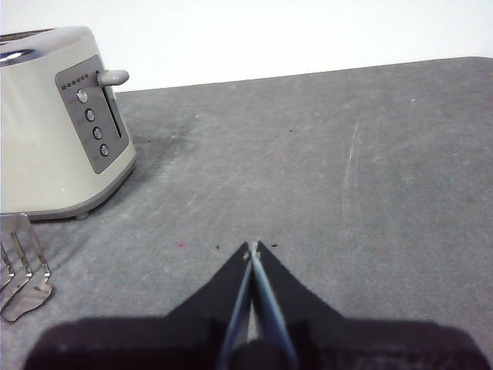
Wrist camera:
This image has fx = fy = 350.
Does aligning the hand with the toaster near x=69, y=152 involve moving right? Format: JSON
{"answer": false}

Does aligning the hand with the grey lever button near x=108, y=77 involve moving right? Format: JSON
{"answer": false}

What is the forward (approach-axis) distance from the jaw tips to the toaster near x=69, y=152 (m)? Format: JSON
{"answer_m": 0.233}

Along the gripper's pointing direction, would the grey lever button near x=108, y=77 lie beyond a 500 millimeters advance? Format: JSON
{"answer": false}

